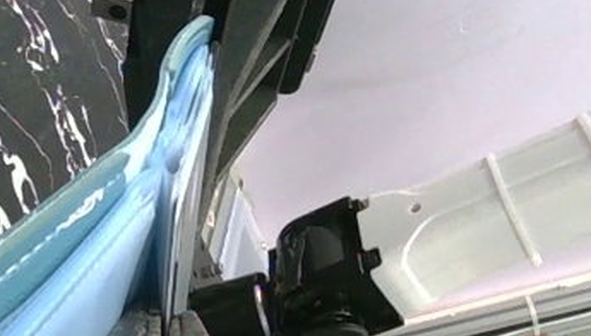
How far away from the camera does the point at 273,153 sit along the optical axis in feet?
2.556

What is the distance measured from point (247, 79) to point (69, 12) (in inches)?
12.78

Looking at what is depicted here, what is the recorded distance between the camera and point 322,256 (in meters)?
0.468

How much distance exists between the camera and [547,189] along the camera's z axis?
1.424 feet

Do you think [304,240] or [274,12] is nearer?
[274,12]

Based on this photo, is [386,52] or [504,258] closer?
[504,258]

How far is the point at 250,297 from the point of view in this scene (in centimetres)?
48.8

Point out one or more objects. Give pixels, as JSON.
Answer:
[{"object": "material", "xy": [187, 184]}]

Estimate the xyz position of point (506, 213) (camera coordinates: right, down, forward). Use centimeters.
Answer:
(11.7, 2.7, 44.1)

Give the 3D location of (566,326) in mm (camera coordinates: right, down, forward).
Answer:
(278, 166, 811)

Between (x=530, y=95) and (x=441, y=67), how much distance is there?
0.287 ft

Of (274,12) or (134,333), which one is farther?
(274,12)

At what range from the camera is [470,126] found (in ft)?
2.487

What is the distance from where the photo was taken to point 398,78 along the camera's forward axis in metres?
0.737

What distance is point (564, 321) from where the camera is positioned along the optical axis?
0.807 meters

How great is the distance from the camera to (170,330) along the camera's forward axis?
4.93 inches

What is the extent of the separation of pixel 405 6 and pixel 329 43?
0.243 ft

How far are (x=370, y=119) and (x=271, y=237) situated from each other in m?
0.171
